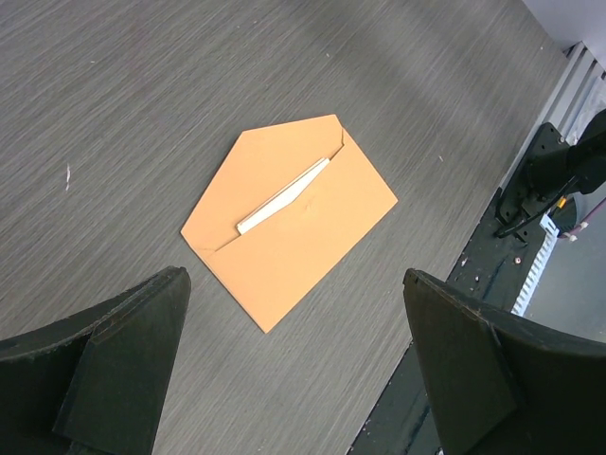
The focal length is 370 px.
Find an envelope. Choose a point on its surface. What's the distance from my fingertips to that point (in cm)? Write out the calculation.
Where the fingertips would meet: pixel (295, 275), depth: about 14.9 cm
Envelope: pixel (268, 265), depth: about 37.2 cm
Forward = object depth - fingertip depth = 37.2 - 14.9 = 22.3 cm
Right of the fingertips: about -3.2 cm
Down from the fingertips: about 1.8 cm
Total distance = sqrt(forward^2 + right^2 + down^2) = sqrt(22.3^2 + (-3.2)^2 + 1.8^2) = 22.6 cm
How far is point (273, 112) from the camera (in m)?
0.40
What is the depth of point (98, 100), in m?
0.34
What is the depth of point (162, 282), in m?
0.12
